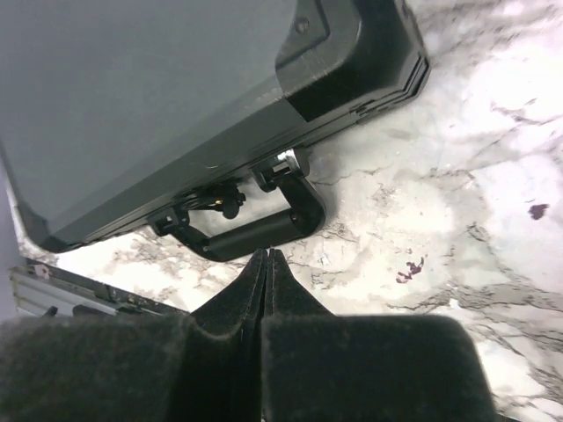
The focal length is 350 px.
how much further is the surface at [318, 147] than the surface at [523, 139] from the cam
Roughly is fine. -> 0.06 m
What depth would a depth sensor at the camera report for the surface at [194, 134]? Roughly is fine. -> 0.17 m
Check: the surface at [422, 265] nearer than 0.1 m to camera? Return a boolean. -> False
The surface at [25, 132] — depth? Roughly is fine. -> 0.25 m
